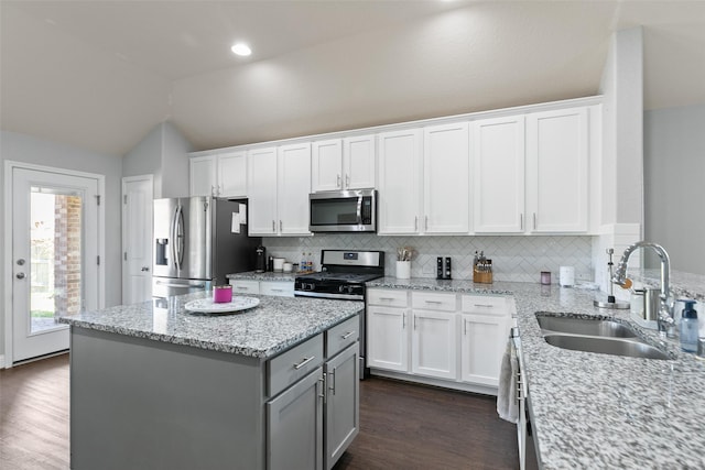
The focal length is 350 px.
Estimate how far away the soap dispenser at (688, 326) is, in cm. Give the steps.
Edges: (689, 299), (689, 352)
Real span ≈ 19.3 cm
Span in the image = 352 - 299 = 53 px
Depth = focal length * real span / span in the image = 350 * 19.3 / 53 = 127.5 cm
